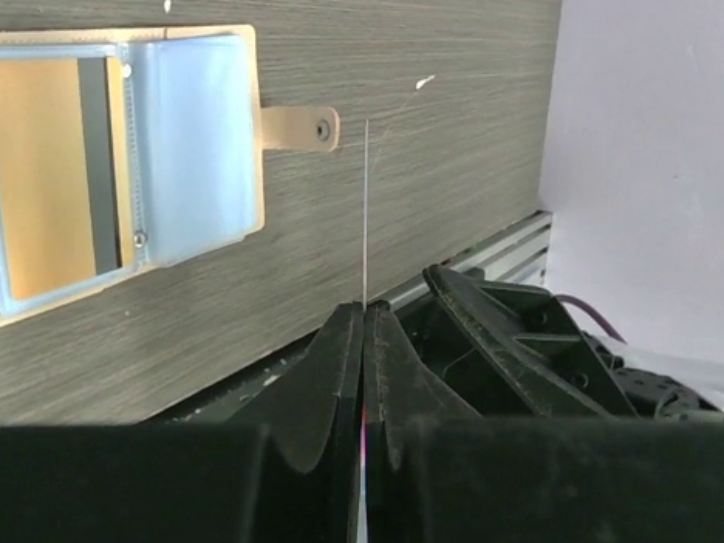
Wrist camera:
shallower of the surface at column 322, row 81 and the surface at column 710, row 164 - the surface at column 322, row 81
further back: the surface at column 361, row 79 or the surface at column 398, row 234 - the surface at column 398, row 234
farthest of the surface at column 163, row 82 and the surface at column 707, row 229 - the surface at column 707, row 229
direct distance the surface at column 68, row 215–the surface at column 163, row 82 - 67 mm
the surface at column 68, row 215 distance to camera - 255 mm
3D distance between the surface at column 361, row 79 and the surface at column 322, row 81 - 39 mm
3D distance between the surface at column 710, row 164 and the surface at column 707, row 229 - 68 mm
